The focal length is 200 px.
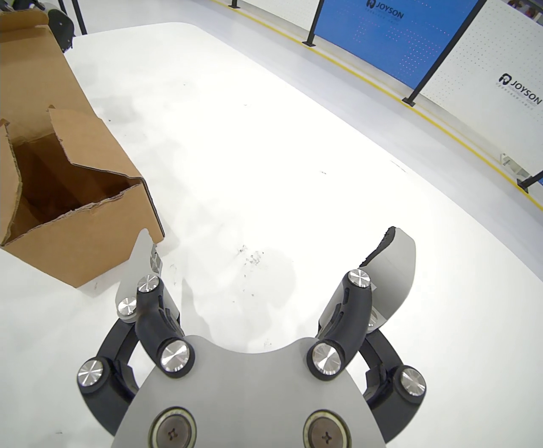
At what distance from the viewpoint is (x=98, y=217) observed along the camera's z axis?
13.2 centimetres

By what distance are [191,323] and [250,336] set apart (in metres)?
0.051

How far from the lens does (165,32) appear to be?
1.426ft

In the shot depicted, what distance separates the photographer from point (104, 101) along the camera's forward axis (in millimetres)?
291

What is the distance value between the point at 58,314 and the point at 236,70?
0.458m

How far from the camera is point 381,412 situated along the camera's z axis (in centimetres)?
6.2

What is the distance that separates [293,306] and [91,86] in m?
0.431

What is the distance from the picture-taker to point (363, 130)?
1499 mm

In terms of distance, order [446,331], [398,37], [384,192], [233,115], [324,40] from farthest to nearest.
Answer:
[324,40] > [398,37] > [233,115] > [384,192] > [446,331]

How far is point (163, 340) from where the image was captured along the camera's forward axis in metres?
0.066

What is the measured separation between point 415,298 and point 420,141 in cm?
196.1

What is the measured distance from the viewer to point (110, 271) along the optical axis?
0.183m

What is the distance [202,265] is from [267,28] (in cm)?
315.6

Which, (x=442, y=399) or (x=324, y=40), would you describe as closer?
(x=442, y=399)

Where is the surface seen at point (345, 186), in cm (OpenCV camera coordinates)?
(12.5, -5.2, 27.9)

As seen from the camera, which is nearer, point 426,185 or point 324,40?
point 426,185

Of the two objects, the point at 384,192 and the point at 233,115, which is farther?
the point at 233,115

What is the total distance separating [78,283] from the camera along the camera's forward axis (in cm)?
16.8

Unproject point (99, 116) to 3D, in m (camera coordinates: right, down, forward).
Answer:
(-0.216, -0.151, 0.274)

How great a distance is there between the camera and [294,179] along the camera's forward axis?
0.270 metres

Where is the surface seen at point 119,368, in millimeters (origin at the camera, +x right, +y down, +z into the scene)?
(-49, 52, 73)

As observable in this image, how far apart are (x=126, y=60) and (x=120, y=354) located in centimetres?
48.8

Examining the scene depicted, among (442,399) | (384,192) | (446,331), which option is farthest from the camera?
(384,192)
